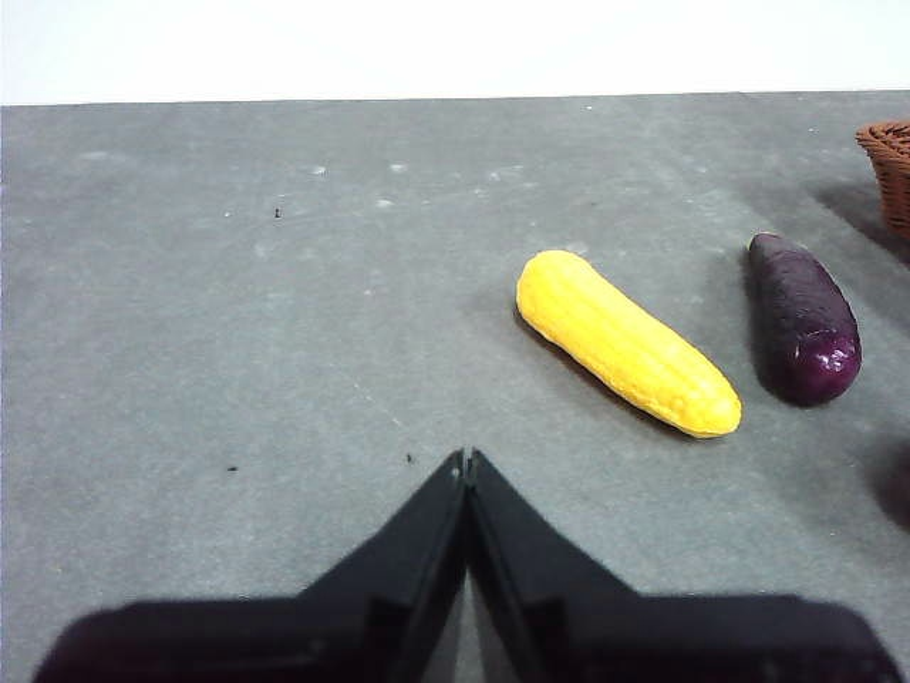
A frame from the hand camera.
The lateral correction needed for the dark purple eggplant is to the right.
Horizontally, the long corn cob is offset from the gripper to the right.
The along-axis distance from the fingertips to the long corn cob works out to 15.8 cm.
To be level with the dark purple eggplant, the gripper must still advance 18.2 cm.
